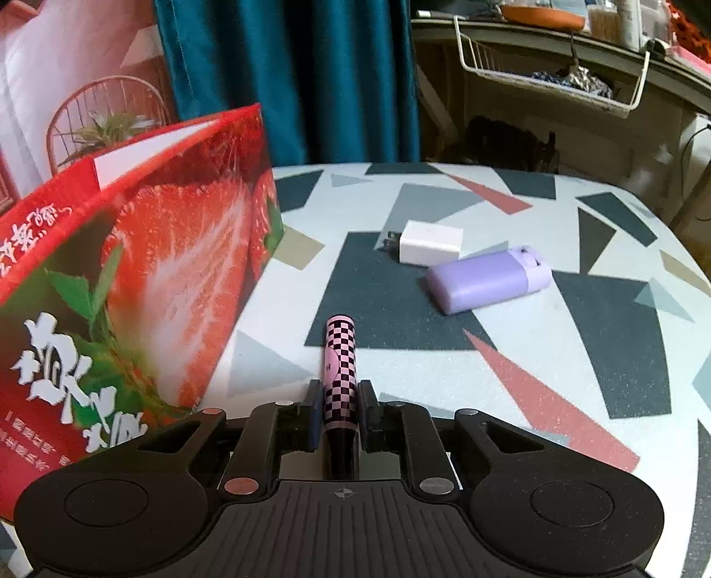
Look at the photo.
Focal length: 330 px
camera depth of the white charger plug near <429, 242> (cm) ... 24.3
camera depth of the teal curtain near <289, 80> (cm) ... 41.9
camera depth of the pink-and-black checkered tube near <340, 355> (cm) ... 15.3
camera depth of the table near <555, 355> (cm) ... 17.8
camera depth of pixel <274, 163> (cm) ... 51.4
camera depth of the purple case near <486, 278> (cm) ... 20.7
